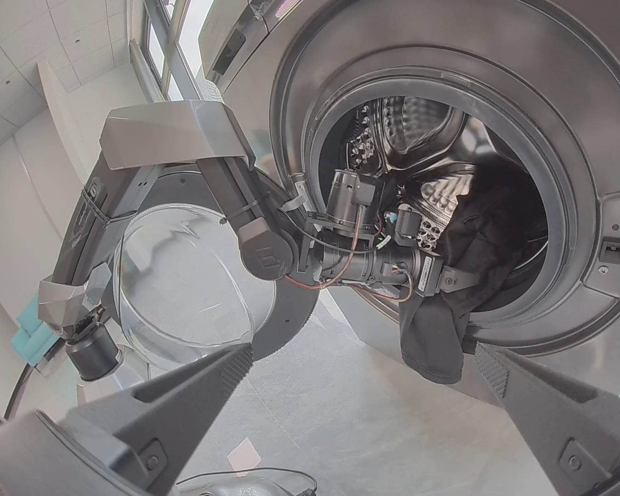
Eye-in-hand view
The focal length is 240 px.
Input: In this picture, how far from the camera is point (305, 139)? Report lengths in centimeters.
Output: 28.5 cm from the camera.
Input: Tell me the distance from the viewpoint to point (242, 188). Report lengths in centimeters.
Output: Point (242, 188) sits about 22.5 cm away.
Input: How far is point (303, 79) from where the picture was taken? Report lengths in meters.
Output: Maybe 0.218 m.
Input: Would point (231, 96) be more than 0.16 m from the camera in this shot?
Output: yes
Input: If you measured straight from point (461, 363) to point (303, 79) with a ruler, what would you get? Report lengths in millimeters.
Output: Just about 418 mm.
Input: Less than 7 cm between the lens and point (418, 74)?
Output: no
